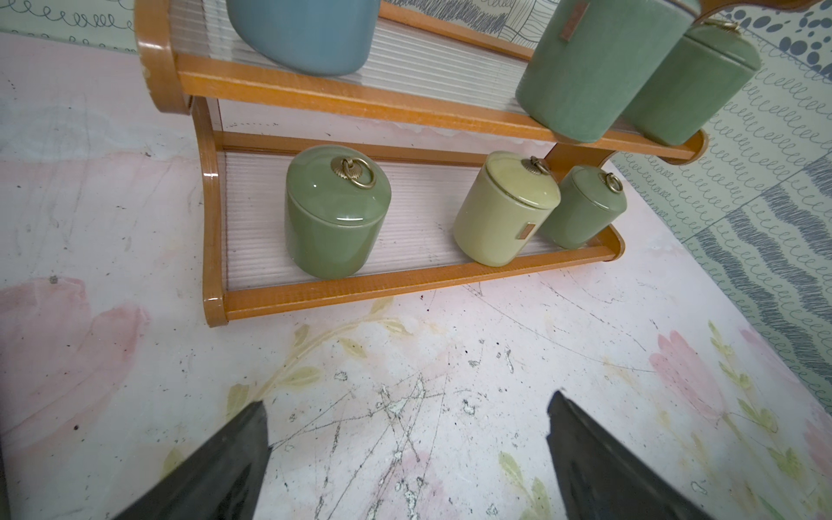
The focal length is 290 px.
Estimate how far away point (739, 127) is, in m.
0.538
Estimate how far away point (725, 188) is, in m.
0.562
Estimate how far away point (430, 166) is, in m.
0.400
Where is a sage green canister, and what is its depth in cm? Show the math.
Position in the image: (336, 183)
Endpoints: (335, 278), (339, 146)
Size in the image = sqrt((339 - 335)^2 + (278 - 146)^2) = 132 px
Real size: about 9.6 cm
Distance = focal length * real size / size in the image = 290 * 9.6 / 132 = 21.1 cm
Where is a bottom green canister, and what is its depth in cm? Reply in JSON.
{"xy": [593, 201], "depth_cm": 32.8}
